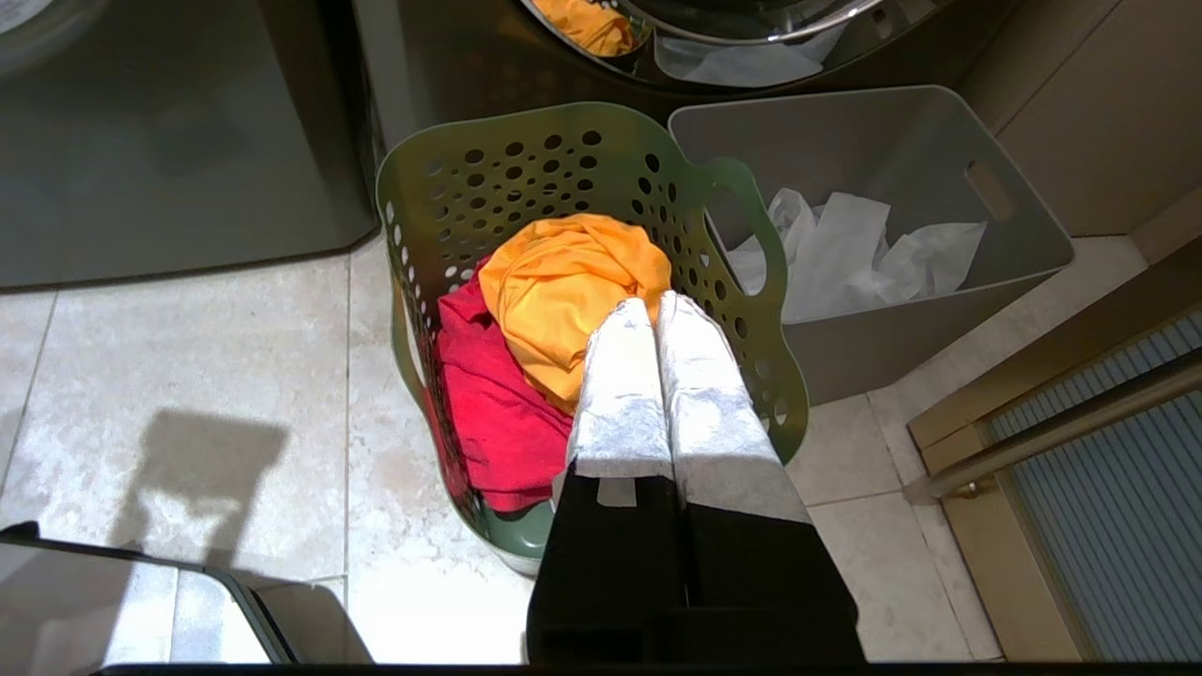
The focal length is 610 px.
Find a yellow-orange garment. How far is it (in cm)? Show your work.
Location: (582, 261)
Opposite edges: (513, 355), (630, 225)
Span in the image = sqrt((630 - 513)^2 + (355 - 225)^2) = 175 px
Real span: about 16.9 cm
Depth = focal length * real span / span in the image = 610 * 16.9 / 175 = 58.9 cm
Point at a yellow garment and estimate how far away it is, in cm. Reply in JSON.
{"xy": [594, 36], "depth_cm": 60.8}
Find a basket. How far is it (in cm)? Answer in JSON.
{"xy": [477, 176], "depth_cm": 60.2}
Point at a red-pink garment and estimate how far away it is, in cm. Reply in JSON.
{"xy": [511, 428], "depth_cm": 59.8}
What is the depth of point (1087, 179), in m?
0.843
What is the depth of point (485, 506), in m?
0.659
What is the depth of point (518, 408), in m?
0.604
